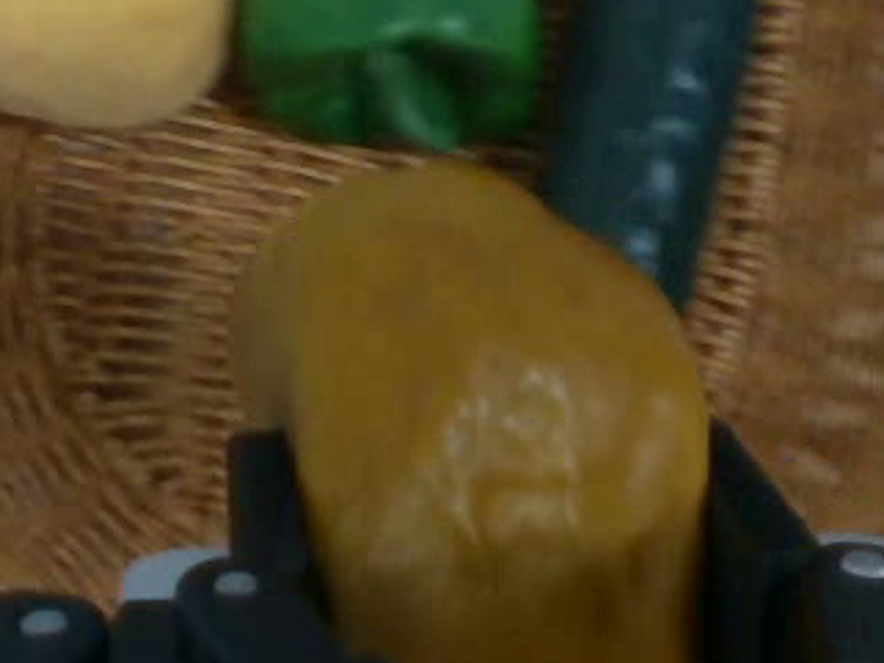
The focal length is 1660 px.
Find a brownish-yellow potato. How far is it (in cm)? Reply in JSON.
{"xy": [488, 455], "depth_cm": 16.7}
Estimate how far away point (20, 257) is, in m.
0.404
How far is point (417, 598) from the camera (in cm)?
16.4
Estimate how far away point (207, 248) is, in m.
0.402
